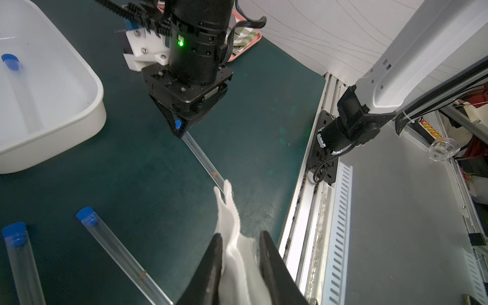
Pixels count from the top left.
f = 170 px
which closer to hand, the small blue cap located at (87, 216) or the white tub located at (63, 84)	the small blue cap
